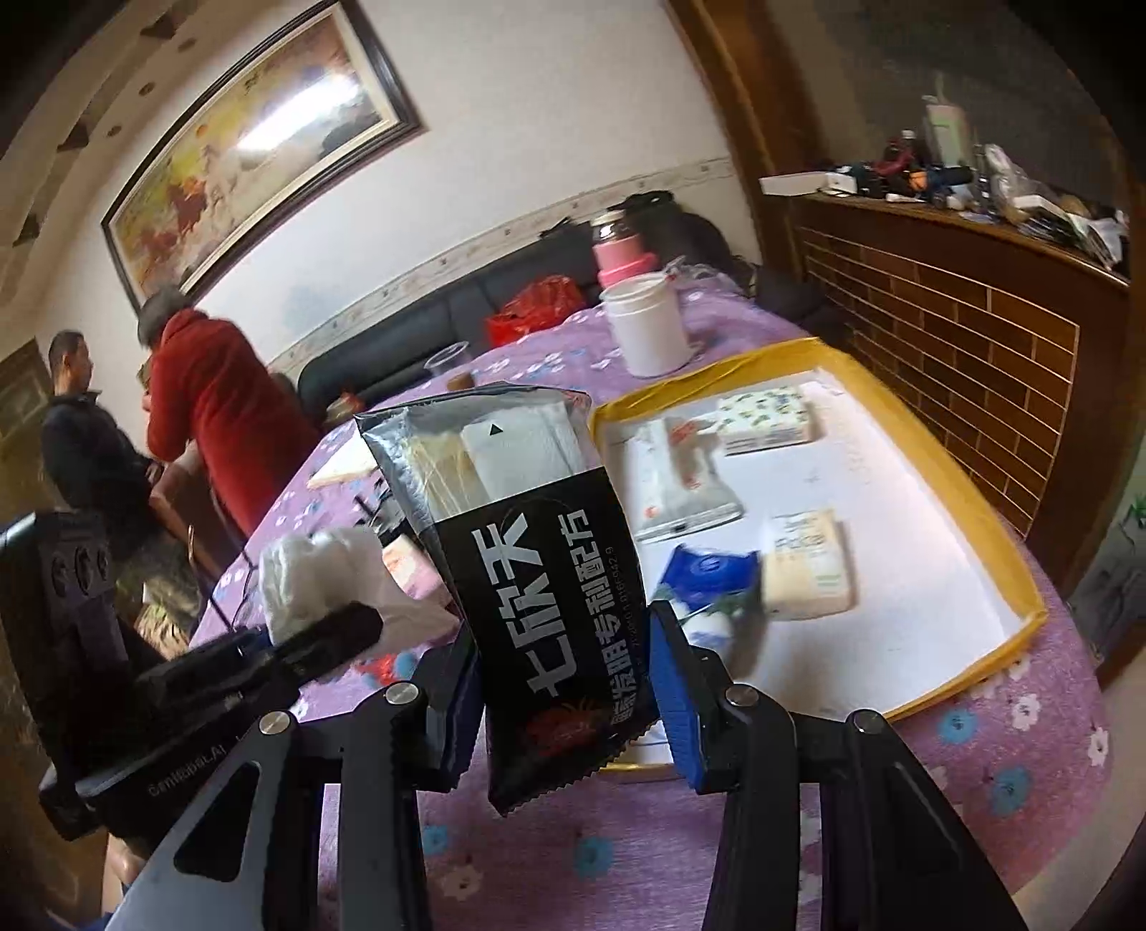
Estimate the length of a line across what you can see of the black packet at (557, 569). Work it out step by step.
Actual span ≈ 4.8 cm
Edge pixels: (458, 605), (633, 543)
Apparent span = √((633 − 458)² + (605 − 543)²) = 186 px
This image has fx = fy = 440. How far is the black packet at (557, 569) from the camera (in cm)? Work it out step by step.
Depth = focal length × actual span ÷ apparent span = 440 × 4.8 ÷ 186 = 11.4 cm
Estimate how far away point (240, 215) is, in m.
1.29
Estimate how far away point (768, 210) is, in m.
1.22
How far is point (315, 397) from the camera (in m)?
1.64
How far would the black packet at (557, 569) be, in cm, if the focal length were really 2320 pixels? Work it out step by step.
Depth = focal length × actual span ÷ apparent span = 2320 × 4.8 ÷ 186 = 59.9 cm
